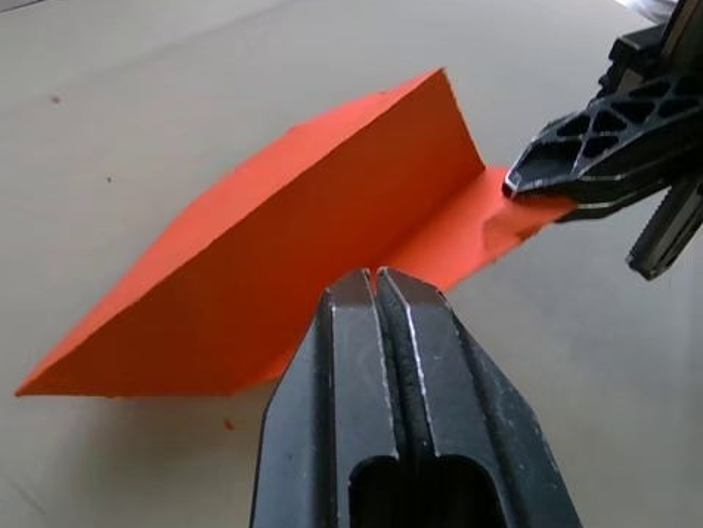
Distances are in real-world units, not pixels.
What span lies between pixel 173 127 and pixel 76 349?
0.481 feet

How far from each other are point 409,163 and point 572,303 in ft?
0.425

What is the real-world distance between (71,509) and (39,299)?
0.217 feet

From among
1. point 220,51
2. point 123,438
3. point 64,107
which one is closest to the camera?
point 123,438

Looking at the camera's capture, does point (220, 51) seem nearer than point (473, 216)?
No

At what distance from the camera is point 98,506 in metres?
0.145

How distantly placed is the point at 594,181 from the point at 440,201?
0.148ft

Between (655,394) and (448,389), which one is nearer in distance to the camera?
(448,389)

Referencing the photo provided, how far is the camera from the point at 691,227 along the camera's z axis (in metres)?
0.209

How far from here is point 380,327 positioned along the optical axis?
0.240 ft

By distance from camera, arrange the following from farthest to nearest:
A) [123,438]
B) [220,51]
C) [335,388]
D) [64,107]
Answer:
1. [220,51]
2. [64,107]
3. [123,438]
4. [335,388]

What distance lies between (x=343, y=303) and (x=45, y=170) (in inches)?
7.12

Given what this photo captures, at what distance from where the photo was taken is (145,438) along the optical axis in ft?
0.520

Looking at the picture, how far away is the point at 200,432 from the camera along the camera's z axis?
164 millimetres

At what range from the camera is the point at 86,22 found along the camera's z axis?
28.1 centimetres

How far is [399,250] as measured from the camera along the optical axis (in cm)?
17.7

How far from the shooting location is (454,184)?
0.614 ft

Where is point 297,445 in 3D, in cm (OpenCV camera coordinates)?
(-0.6, 1.9, 6.1)

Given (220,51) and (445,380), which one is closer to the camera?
(445,380)

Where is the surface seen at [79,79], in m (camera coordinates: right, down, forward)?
(-0.122, -0.082, 0.252)

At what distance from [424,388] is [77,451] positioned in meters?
0.123

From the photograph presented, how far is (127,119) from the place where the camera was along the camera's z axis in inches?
9.69

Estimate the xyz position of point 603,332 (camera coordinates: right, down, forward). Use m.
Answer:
(0.111, 0.030, 0.261)
